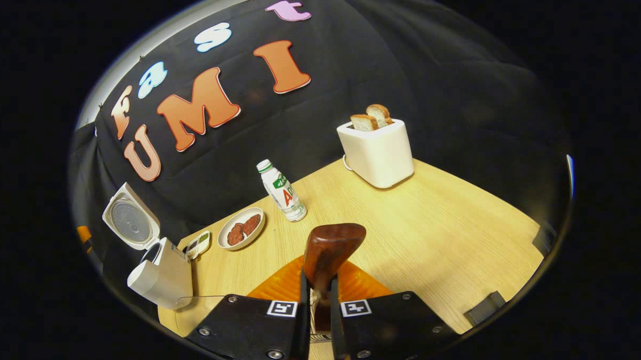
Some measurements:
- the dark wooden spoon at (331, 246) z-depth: 7.8 cm
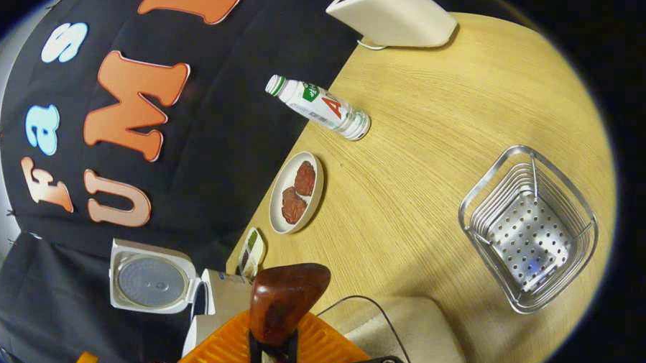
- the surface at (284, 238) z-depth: 53.5 cm
